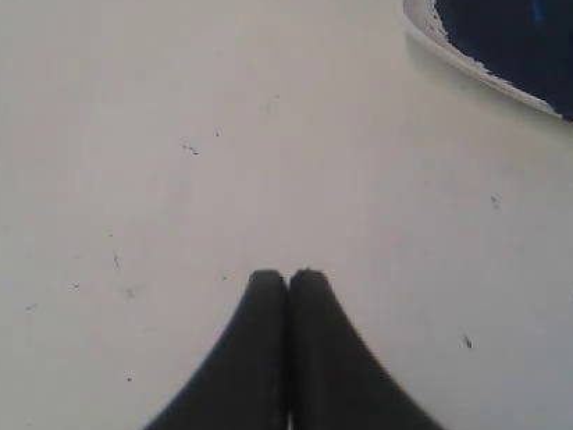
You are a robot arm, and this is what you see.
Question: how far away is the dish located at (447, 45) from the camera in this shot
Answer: 369 millimetres

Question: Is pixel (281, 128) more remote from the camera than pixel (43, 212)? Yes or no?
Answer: yes

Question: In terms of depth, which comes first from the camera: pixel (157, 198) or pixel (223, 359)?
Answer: pixel (223, 359)

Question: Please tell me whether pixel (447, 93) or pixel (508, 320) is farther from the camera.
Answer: pixel (447, 93)

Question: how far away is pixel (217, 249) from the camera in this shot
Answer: 284 millimetres

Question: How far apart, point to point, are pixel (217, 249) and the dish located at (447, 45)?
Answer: 180 millimetres

